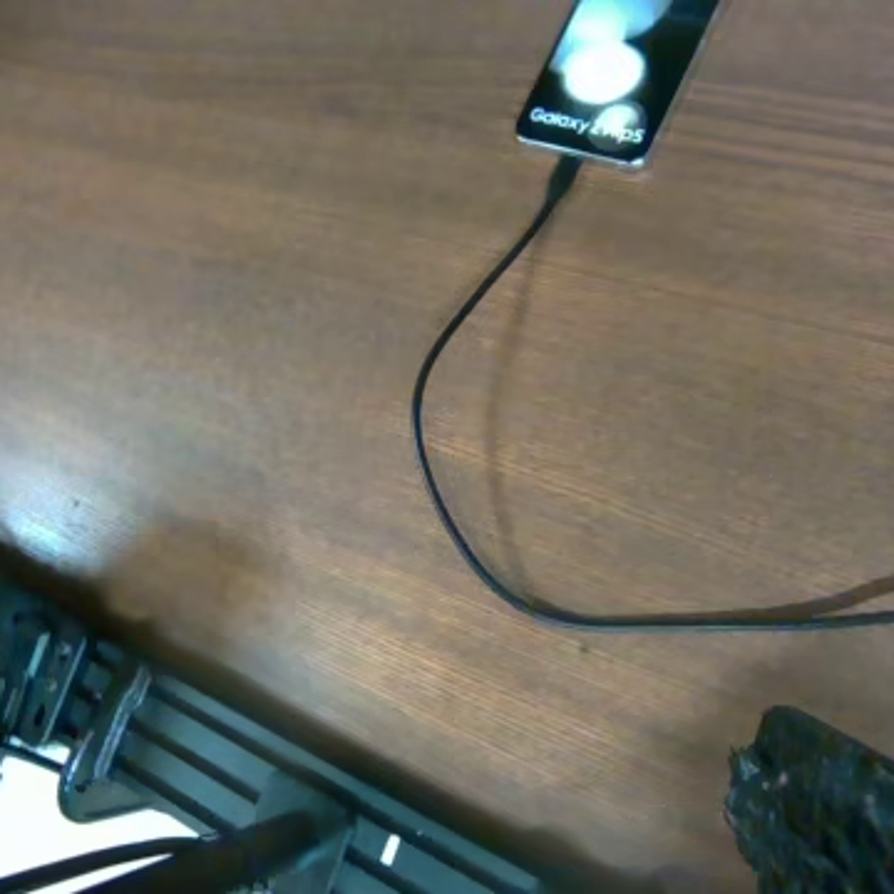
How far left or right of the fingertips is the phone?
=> 11.8 centimeters right
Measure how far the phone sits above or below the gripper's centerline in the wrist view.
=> 6.8 centimeters up
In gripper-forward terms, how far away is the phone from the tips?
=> 36.8 centimeters
